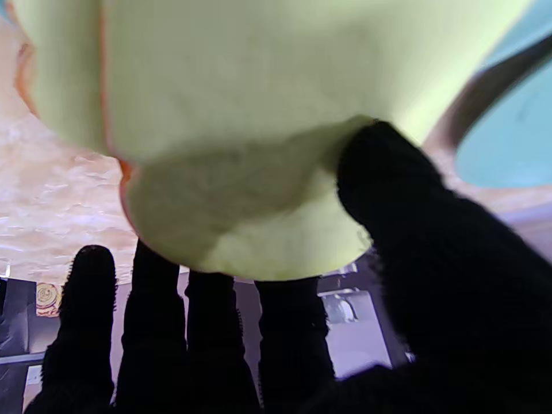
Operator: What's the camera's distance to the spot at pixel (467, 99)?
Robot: 16.8 centimeters
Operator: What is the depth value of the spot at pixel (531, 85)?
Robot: 15.2 centimeters
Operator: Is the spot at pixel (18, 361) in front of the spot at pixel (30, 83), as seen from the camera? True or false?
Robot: false
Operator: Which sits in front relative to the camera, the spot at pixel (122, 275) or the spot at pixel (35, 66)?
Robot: the spot at pixel (35, 66)
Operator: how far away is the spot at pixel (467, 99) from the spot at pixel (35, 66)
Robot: 18.4 centimeters
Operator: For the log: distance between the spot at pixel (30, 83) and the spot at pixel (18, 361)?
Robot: 49.1 centimeters
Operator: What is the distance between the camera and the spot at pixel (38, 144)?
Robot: 15.4 centimeters
